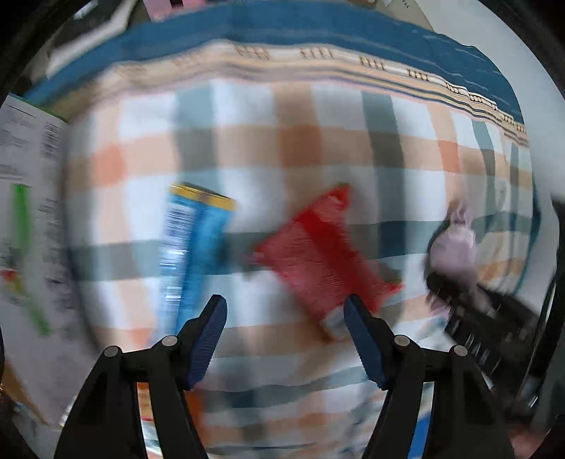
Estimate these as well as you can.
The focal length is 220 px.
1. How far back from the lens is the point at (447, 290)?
Approximately 0.138 meters.
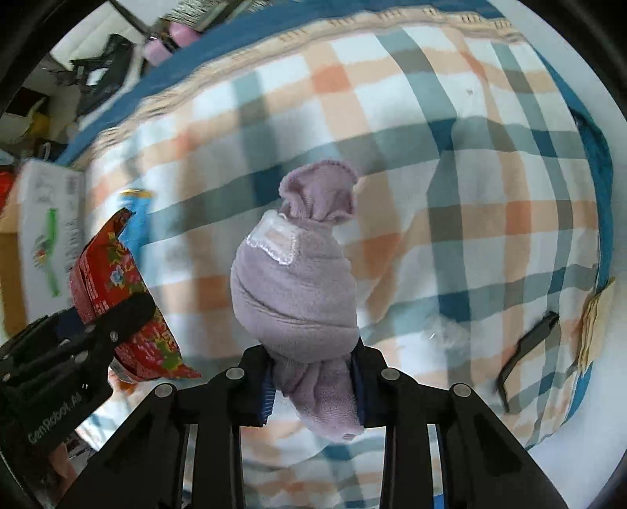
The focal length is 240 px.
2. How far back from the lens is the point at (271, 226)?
Approximately 0.090 meters.
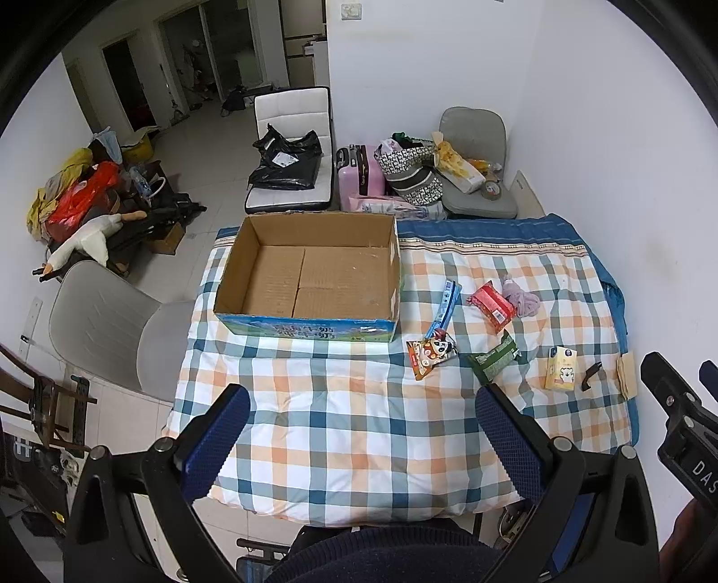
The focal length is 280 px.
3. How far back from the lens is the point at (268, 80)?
Approximately 2.791 meters.
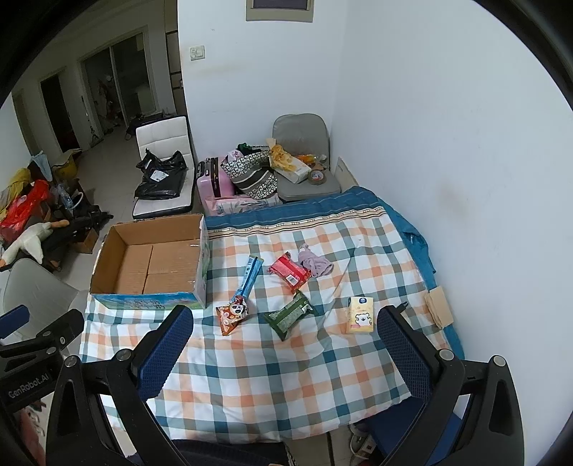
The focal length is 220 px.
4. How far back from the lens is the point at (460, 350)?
Approximately 0.470 meters.
